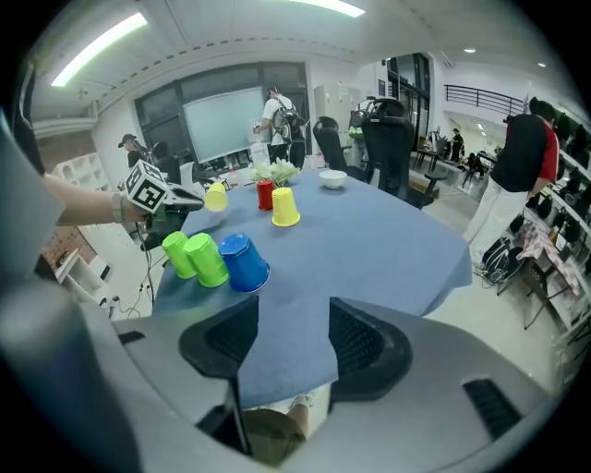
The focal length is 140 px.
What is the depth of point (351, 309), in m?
0.07
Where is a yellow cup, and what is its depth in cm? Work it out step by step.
Pixel: (286, 215)
Edge pixels: (285, 187), (285, 225)
Size in the image = 225 − 187 = 38 px
Real size ≈ 9.2 cm
Distance from the camera = focal length × real size ÷ size in the image = 140 × 9.2 ÷ 38 = 33.9 cm
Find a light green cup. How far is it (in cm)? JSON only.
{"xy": [173, 244], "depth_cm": 21.2}
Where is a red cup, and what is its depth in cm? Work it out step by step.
Pixel: (265, 187)
Edge pixels: (265, 180), (265, 210)
Size in the image = 210 − 180 = 30 px
Real size ≈ 8.8 cm
Distance from the camera = focal length × real size ÷ size in the image = 140 × 8.8 ÷ 30 = 41.1 cm
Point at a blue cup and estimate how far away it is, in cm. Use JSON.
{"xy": [247, 268], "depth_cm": 19.9}
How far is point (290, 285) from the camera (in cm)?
21.7
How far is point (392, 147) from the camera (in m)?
0.72
